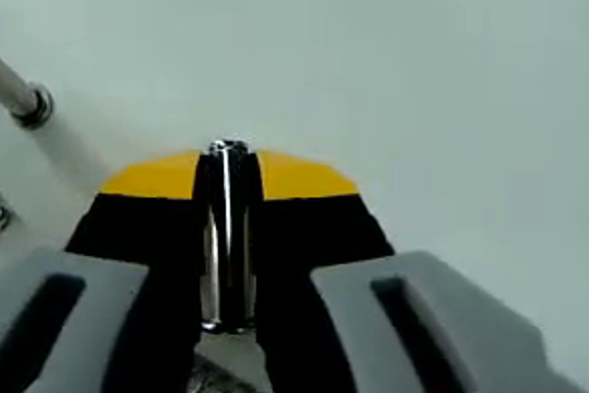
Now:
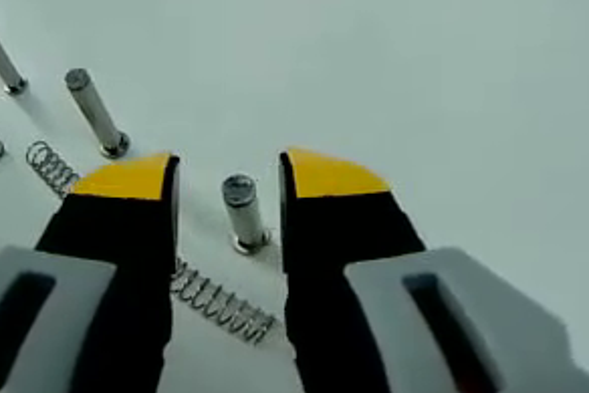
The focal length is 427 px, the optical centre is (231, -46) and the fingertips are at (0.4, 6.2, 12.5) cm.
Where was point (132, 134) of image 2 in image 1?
[53, 87]
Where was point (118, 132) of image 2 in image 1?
[29, 87]
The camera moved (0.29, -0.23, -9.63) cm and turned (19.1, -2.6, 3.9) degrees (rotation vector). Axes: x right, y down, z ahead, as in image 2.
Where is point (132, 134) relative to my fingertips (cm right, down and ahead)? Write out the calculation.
Match in image 1: (53, 87)
Lens distortion: noticeable, but triangulation still works here
Corrected for the turn = (53, 87) rotated by (-19.1, 2.6, -3.9) degrees = (61, 278)
Parallax in y = 278 - 134 = 144 px
Pixels from centre = 278 - (-46) = 324 px
Depth = (focal length * move down - pixels from centre * move ahead) / parallax = (427 * (-0.23) - 324 * (-9.63)) / 144 = (-98.21 - (-3120.12)) / 144 = 3021.91 / 144 = 21.0 cm
Right of the camera ≈ -5.3 cm
Down from the camera ≈ 9.6 cm
From the fingertips = (right, down, depth) - fingertips = (-5.3, 9.6, 21.0) - (0.4, 6.2, 12.5) = (-5.7, 3.4, 8.5) cm
If I closed now, would that point be between the fingertips? no
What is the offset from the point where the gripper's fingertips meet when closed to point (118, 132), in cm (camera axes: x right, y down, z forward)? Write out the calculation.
Match in image 1: (29, 87)
Lens distortion: noticeable, but triangulation still works here
Corrected for the turn = (29, 87) rotated by (-19.1, 2.6, -3.9) degrees = (33, 280)
Parallax in y = 280 - 132 = 148 px
Pixels from centre = 280 - (-46) = 326 px
Depth = (focal length * move down - pixels from centre * move ahead) / parallax = (427 * (-0.23) - 326 * (-9.63)) / 148 = (-98.21 - (-3139.38)) / 148 = 3041.17 / 148 = 20.5 cm
Right of the camera ≈ -6.0 cm
Down from the camera ≈ 9.3 cm
From the fingertips = (right, down, depth) - fingertips = (-6.0, 9.3, 20.5) - (0.4, 6.2, 12.5) = (-6.4, 3.1, 8.0) cm
If I closed now, would that point be between the fingertips? no
